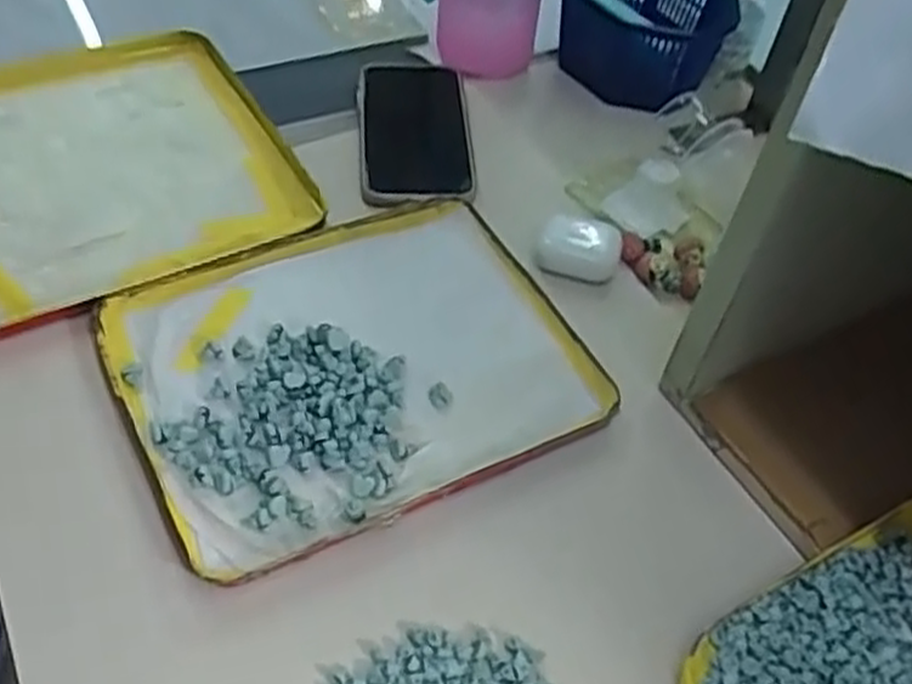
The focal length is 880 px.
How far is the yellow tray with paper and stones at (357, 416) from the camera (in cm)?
50.2
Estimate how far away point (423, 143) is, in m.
0.622
